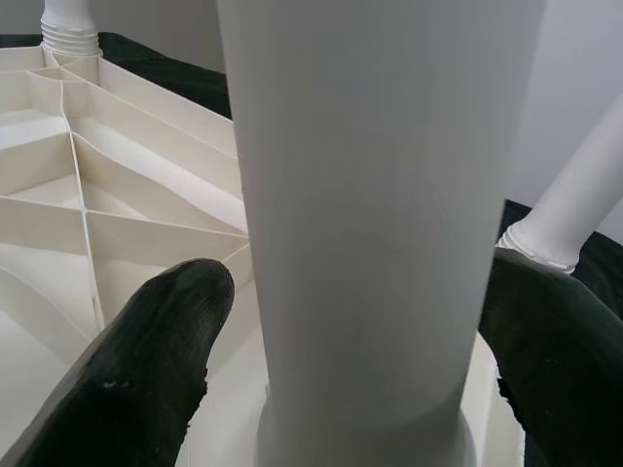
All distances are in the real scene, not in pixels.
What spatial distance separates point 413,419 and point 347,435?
1.2 cm

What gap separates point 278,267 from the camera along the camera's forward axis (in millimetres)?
61

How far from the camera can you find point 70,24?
0.39 m

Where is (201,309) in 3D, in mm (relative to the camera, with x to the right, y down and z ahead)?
(-22, 16, 77)

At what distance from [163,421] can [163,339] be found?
0.01 m

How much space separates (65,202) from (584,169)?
1.106 feet

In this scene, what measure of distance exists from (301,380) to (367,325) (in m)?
0.02

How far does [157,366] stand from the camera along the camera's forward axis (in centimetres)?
6.2

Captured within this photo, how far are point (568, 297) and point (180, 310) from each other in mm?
69

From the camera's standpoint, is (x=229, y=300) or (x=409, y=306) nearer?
(x=409, y=306)

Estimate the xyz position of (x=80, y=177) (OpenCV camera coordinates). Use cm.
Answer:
(-17.6, -3.9, 29.6)

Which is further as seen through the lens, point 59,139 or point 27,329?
point 59,139

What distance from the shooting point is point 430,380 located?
0.225 ft

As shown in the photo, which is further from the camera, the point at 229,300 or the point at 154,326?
the point at 229,300

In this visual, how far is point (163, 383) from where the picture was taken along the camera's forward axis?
0.205 feet

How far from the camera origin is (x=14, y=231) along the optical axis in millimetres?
229

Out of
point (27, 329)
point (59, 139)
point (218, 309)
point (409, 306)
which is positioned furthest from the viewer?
point (59, 139)

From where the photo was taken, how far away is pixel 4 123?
354 mm

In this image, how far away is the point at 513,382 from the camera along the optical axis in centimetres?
7.0

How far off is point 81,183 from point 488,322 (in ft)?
1.00

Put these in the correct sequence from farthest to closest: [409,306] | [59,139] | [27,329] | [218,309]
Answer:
[59,139]
[27,329]
[218,309]
[409,306]

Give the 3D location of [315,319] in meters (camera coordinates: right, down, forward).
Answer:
(0.001, 0.014, 0.061)

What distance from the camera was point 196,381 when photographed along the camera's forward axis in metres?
0.07
